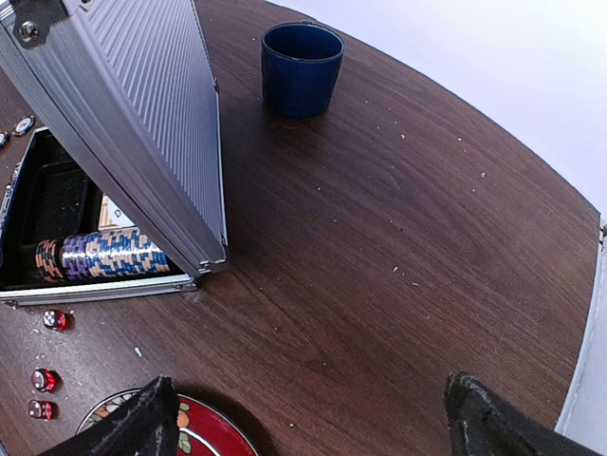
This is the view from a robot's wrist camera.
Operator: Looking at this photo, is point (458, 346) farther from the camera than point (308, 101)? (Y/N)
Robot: N
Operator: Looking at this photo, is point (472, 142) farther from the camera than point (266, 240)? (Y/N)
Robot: Y
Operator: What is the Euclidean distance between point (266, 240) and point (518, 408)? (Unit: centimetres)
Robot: 29.0 cm
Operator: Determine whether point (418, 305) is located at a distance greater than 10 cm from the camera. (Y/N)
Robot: Y
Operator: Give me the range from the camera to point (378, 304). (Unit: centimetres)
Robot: 26.5 cm
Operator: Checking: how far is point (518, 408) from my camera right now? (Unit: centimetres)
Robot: 22.5 cm
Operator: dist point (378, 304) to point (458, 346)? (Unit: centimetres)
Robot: 8.5 cm
